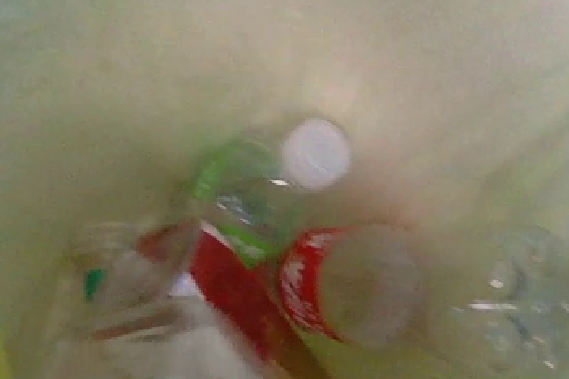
Prompt: If y coordinates were measured upward from the bottom edge of the photo, which of the red-labelled bottle at (333, 281) or the green-labelled bottle at (252, 190) would have the smaller y?
Response: the red-labelled bottle

Prompt: With a gradient filter shading the upper part of the frame, which of the red-labelled bottle at (333, 281) or the green-labelled bottle at (252, 190) receives heavier shading?
Response: the green-labelled bottle

